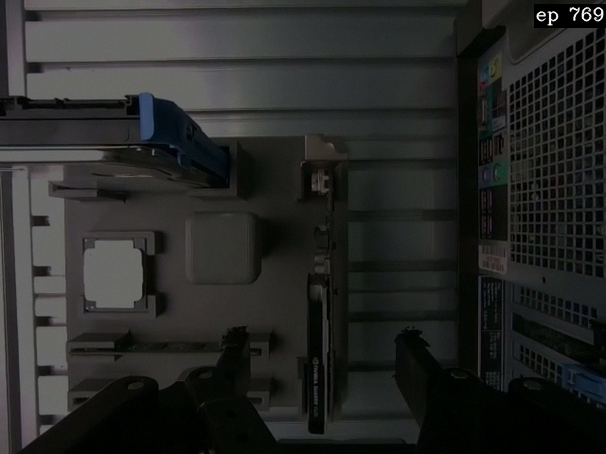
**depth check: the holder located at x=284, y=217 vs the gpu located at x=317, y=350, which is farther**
Looks like the holder.

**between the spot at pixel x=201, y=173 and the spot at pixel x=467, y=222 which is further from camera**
The spot at pixel x=467, y=222, it's more distant.

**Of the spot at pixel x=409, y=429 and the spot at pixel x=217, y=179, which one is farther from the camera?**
Looks like the spot at pixel x=409, y=429.

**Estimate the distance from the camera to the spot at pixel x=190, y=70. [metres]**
The spot at pixel x=190, y=70 sits about 0.289m away.

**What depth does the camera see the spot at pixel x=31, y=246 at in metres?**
Roughly 0.293m from the viewpoint.

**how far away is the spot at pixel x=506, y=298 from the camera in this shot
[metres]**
The depth is 0.275m.

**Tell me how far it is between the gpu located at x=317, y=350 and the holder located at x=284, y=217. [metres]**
I get 0.111m.

